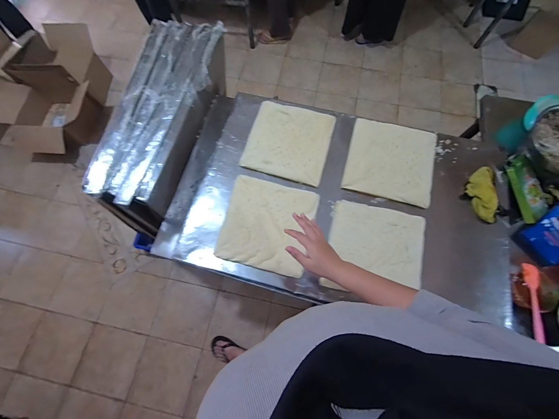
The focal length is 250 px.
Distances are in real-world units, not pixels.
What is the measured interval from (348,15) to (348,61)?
290 mm

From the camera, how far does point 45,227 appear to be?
1518 millimetres

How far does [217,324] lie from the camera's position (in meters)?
1.327

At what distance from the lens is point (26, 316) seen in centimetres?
131.1

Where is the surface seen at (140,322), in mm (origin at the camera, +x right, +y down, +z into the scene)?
(-734, 597, 1307)

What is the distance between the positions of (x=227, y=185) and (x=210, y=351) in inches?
38.36

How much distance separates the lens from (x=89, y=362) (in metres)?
1.245

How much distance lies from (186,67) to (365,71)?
1.448 metres

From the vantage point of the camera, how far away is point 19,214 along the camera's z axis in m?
1.556

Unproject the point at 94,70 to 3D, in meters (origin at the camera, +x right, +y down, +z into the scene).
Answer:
(-1.256, -0.948, 1.685)

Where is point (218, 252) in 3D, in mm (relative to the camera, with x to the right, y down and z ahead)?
(-170, 120, 687)

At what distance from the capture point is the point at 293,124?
2.609 feet

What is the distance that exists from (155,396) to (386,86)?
93.17 inches

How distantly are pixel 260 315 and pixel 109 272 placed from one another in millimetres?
890

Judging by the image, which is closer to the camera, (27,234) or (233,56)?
(27,234)

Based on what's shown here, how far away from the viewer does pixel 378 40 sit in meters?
1.802

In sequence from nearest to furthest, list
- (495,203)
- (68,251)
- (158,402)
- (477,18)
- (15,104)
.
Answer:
(495,203) → (158,402) → (68,251) → (15,104) → (477,18)

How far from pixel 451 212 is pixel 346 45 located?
1762 mm

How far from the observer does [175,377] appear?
1.234 meters

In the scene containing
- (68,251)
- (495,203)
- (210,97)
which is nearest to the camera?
(495,203)

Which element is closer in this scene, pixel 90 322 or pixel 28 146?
pixel 90 322

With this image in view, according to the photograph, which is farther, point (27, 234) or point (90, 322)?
point (27, 234)

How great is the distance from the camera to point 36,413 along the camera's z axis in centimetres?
118.8
